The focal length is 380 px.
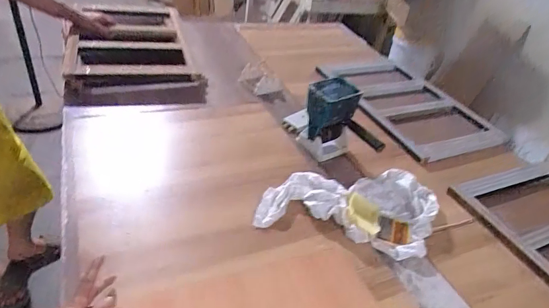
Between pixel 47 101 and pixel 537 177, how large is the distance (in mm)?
2352

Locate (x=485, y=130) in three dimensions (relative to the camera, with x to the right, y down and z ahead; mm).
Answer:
(620, -69, 1103)

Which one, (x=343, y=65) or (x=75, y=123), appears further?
(x=343, y=65)

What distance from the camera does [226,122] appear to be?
1.030 m

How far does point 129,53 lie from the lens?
45.46 inches

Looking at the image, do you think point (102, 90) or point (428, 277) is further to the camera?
point (102, 90)

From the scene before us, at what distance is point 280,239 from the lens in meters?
0.757

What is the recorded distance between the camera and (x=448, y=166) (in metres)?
0.977

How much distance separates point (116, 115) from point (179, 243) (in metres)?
0.467

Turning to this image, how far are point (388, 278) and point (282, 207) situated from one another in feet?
0.825

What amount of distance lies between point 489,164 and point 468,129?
0.466ft

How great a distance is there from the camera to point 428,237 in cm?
78.4

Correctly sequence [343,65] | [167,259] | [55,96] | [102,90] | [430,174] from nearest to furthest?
1. [167,259]
2. [430,174]
3. [102,90]
4. [343,65]
5. [55,96]

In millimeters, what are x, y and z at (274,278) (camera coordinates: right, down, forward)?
(-1, 223, 673)

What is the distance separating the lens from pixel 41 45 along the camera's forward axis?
204.1 cm

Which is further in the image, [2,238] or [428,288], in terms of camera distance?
[2,238]

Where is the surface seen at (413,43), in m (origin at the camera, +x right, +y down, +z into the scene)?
(0.771, -0.616, 2.091)

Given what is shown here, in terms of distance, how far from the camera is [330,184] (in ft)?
2.678

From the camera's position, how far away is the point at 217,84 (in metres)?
1.180

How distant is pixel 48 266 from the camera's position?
1533 mm

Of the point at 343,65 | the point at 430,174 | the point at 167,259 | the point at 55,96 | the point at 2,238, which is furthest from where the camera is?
the point at 55,96

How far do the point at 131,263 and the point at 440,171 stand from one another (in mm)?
757

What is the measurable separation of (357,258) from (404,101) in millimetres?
640
